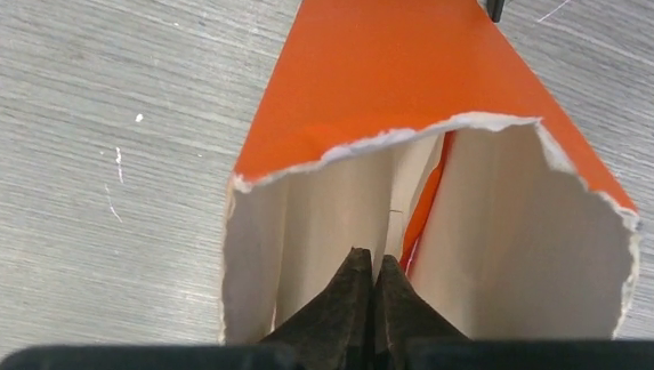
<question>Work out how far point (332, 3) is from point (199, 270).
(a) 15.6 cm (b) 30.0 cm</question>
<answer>a</answer>
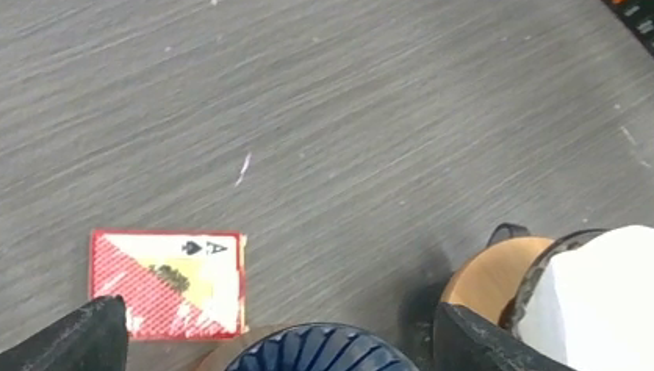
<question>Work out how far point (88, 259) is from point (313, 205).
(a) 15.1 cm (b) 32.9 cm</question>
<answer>a</answer>
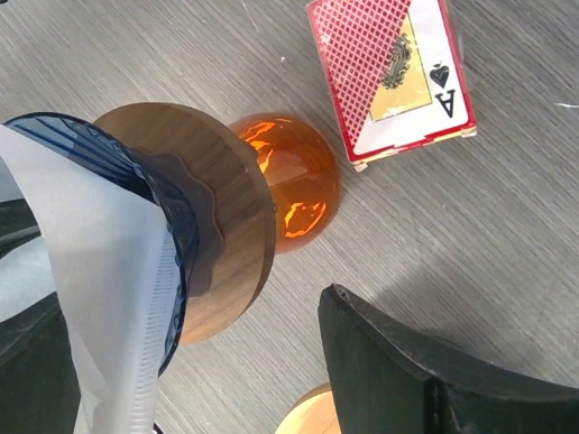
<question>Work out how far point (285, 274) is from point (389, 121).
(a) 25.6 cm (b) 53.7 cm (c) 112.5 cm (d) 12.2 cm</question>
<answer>d</answer>
